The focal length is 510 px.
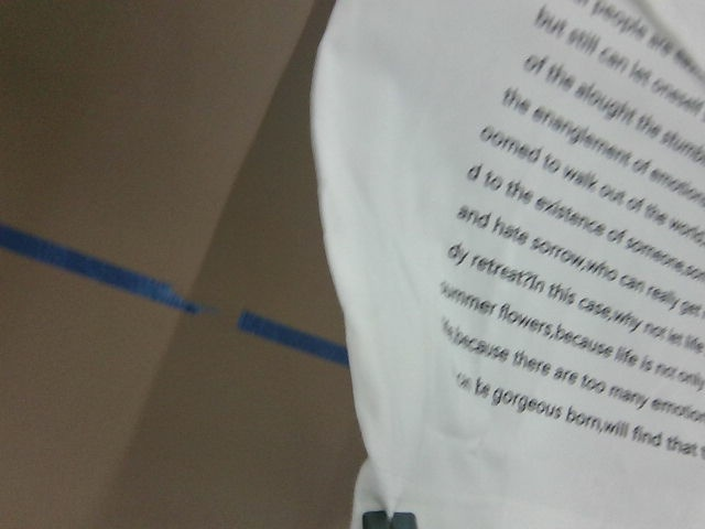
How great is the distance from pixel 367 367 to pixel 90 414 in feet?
0.500

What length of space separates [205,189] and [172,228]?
0.026m

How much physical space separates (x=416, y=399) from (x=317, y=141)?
0.430ft

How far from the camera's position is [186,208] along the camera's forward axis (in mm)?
264

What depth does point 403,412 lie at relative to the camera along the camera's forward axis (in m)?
0.207

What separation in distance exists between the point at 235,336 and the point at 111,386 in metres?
0.066

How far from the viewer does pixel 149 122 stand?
0.257 m

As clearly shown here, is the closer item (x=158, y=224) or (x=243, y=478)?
(x=158, y=224)

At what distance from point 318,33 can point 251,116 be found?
0.057 m

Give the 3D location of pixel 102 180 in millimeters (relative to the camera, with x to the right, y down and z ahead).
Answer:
(-124, -43, 254)

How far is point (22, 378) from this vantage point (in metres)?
0.250

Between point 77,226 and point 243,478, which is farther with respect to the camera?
point 243,478

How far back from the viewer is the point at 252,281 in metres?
0.275

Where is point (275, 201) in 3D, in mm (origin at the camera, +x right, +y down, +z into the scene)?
(-41, -35, 274)

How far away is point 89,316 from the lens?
256 millimetres

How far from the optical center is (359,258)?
0.770 ft

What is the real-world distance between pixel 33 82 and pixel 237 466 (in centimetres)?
21.9

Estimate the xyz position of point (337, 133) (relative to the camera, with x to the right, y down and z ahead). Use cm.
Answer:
(-0.8, -6.7, 25.6)

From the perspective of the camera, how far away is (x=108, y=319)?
258 millimetres

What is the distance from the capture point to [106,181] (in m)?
0.254

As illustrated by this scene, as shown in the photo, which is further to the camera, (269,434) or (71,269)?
(269,434)
